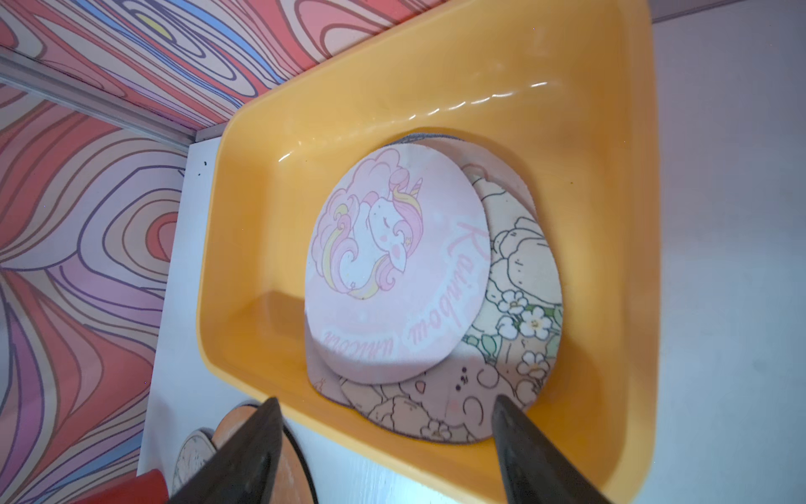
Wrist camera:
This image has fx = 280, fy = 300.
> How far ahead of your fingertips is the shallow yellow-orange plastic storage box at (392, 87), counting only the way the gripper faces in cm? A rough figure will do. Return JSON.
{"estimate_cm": 20}
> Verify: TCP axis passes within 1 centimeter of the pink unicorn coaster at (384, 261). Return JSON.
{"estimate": false}
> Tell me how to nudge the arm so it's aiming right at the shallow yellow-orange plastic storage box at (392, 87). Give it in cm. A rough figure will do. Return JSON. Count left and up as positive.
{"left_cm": 0, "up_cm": 10}
